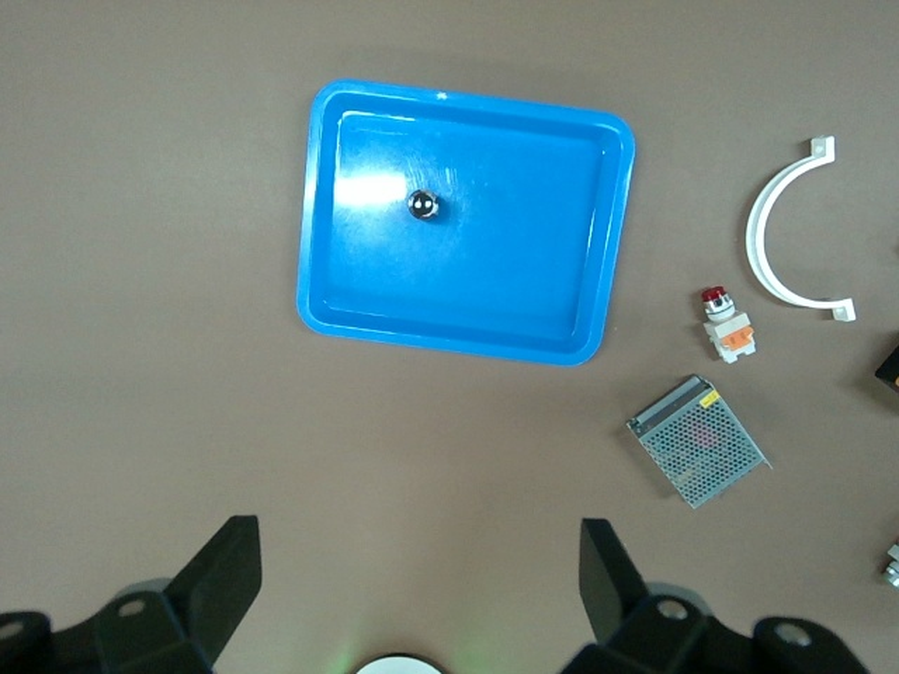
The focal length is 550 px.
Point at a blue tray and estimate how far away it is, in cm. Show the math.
Location: (503, 274)
Edges: (305, 202), (618, 243)
Apparent size = √((618 − 305)² + (243 − 202)²) = 316 px
Actual size ≈ 33.1 cm
Distance from the camera = focal length × actual size ÷ apparent size = 550 × 33.1 ÷ 316 = 57.6 cm
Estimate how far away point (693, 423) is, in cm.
59.6
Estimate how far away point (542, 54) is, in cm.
56.4
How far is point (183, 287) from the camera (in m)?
0.617
